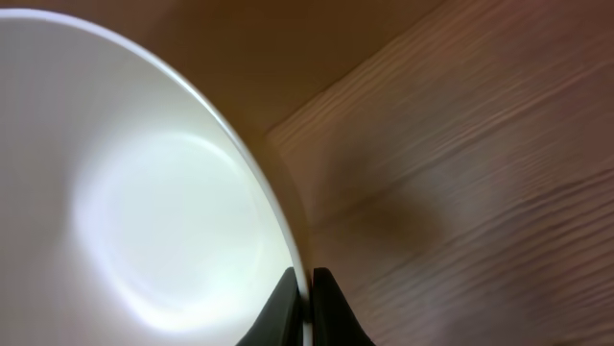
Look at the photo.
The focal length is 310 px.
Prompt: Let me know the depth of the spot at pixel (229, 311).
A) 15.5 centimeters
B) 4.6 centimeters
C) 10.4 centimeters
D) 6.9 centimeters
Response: A

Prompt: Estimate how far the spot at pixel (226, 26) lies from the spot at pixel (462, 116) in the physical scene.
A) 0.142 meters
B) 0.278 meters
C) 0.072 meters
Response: B

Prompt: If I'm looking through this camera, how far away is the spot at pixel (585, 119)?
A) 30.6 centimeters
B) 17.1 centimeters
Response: A

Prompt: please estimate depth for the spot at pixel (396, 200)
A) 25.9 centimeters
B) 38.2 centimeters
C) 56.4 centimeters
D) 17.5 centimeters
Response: B

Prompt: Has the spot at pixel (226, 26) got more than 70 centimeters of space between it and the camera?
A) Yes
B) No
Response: B

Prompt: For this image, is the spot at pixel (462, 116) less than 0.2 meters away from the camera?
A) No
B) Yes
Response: A

